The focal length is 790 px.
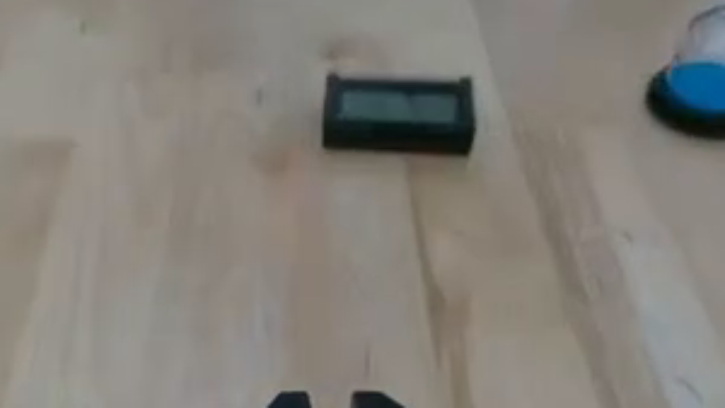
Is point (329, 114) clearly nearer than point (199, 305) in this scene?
No

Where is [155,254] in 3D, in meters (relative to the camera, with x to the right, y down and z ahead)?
(-0.077, 0.019, 0.282)

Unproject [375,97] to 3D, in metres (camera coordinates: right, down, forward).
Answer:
(0.004, -0.044, 0.339)

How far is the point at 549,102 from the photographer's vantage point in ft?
1.198

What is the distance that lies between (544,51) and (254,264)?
191 millimetres

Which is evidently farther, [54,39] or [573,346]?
[54,39]

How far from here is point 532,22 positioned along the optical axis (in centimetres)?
41.3

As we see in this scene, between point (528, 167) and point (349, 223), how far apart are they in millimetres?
80

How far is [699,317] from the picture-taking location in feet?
0.910

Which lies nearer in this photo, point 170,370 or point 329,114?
point 170,370

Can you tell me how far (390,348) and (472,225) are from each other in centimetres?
6.8

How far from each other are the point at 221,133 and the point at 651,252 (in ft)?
0.574

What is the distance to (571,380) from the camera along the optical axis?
10.02 inches

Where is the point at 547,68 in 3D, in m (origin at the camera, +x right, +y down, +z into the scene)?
(0.083, -0.061, 0.385)

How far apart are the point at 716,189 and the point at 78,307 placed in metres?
0.247

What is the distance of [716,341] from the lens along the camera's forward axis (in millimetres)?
270

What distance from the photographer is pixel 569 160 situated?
1.101ft

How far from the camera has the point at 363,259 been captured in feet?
0.944

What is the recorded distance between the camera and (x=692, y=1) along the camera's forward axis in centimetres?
43.5

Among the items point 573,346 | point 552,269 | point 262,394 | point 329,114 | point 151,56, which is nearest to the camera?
point 262,394

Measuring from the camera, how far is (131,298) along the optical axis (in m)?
0.266

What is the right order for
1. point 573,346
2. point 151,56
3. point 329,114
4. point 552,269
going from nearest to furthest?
point 573,346
point 552,269
point 329,114
point 151,56

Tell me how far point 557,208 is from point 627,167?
0.132 feet
